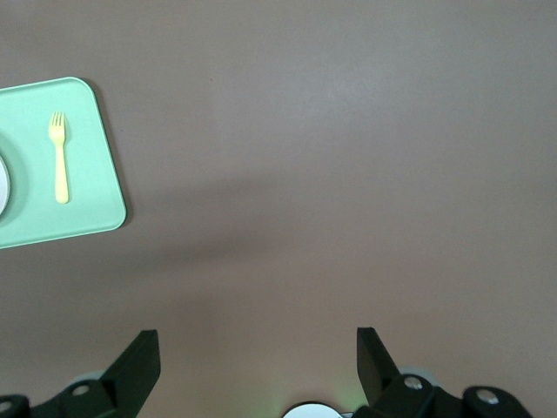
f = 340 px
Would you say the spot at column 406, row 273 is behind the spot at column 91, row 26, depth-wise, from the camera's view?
yes
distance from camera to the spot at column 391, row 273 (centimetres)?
63.8 cm
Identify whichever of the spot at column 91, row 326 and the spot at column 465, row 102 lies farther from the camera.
the spot at column 91, row 326
